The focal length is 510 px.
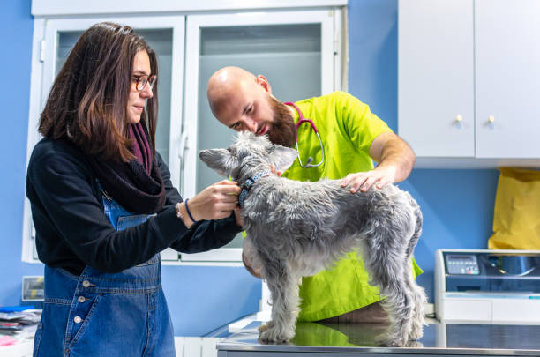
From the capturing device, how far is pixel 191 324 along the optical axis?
2980 millimetres

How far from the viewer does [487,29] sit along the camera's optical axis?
8.59ft

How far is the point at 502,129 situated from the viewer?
2.59 m

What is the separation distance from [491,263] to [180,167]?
178 centimetres

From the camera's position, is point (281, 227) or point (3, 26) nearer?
point (281, 227)

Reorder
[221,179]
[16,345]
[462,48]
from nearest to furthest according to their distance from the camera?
1. [16,345]
2. [462,48]
3. [221,179]

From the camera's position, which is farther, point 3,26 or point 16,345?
point 3,26

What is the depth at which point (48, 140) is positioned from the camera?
124cm

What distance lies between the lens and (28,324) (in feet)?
8.68

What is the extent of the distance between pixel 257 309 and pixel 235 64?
1478 millimetres

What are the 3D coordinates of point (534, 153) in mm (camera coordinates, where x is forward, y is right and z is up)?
(2564, 1316, 123)

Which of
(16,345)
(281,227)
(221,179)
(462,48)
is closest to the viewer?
(281,227)

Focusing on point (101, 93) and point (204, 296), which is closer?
point (101, 93)

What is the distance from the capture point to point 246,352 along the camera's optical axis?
3.89ft

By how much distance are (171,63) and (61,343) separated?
7.47ft

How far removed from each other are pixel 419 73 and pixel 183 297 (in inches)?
71.5

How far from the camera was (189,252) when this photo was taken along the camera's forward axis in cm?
155

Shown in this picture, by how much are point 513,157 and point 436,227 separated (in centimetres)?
57

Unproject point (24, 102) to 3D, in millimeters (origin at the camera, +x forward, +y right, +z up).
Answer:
(3252, -1552, 479)

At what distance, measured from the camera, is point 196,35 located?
3.12m

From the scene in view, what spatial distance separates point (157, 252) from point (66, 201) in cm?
23

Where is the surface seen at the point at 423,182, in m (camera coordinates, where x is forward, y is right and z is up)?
(2.92, 0.87, -0.02)

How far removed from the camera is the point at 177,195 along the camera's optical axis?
1.63 meters
